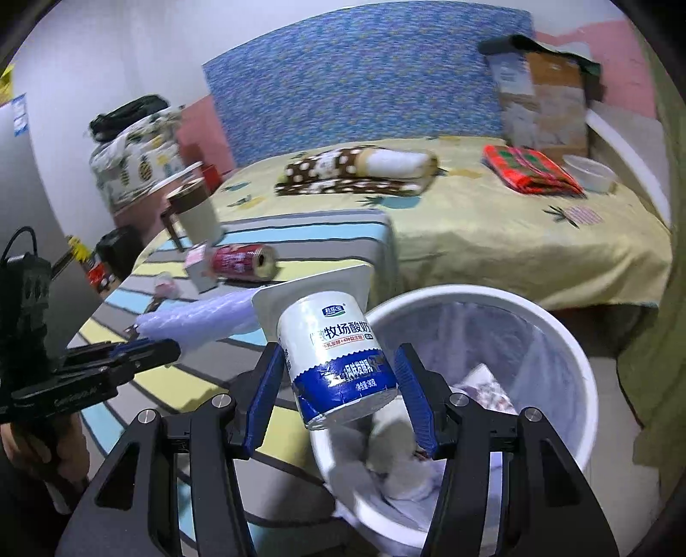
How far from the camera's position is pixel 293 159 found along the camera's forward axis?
1.29 metres

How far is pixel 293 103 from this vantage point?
1.21 metres

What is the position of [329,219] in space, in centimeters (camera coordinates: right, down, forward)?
(-1.0, -11.5, 45.4)

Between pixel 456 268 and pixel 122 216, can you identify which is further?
pixel 122 216

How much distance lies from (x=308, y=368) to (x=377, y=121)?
1.43 meters

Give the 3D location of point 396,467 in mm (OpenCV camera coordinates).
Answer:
(51, 152, 177)

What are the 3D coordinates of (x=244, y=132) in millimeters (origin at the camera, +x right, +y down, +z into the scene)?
(-566, -950, 1382)

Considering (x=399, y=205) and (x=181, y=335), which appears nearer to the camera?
(x=181, y=335)

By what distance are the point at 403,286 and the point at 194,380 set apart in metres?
0.45

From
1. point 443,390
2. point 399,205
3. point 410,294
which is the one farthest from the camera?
point 399,205

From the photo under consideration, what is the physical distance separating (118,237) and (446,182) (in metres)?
1.43

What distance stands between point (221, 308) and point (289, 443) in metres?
0.11

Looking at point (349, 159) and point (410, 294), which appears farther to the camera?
point (349, 159)

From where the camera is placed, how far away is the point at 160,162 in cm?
98.1

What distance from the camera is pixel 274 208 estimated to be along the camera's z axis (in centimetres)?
76.7

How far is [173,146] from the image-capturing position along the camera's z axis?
105.6 cm

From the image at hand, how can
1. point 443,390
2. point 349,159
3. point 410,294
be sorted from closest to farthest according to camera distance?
point 443,390 < point 410,294 < point 349,159

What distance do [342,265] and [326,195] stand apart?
20.02 inches

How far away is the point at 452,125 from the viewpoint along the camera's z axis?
1089 mm

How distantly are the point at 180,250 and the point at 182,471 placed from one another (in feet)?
1.34

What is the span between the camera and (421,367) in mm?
97

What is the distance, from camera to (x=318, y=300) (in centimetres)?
12.0

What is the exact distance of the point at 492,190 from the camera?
1.948ft
